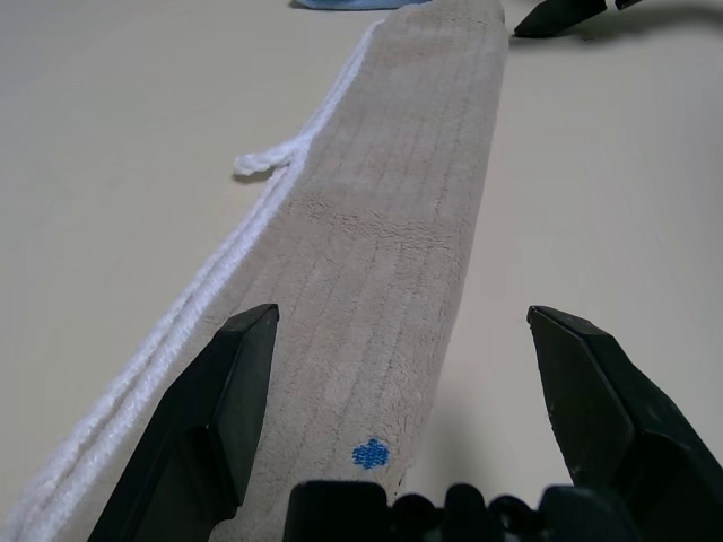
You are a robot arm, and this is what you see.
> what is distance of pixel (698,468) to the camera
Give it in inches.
The depth is 2.6 in.
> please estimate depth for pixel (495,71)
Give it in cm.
I'd estimate 34.0 cm.
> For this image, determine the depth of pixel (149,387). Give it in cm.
It's 17.9 cm away.
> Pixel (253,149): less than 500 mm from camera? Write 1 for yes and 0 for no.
1
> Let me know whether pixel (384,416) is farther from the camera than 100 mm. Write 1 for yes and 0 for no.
1
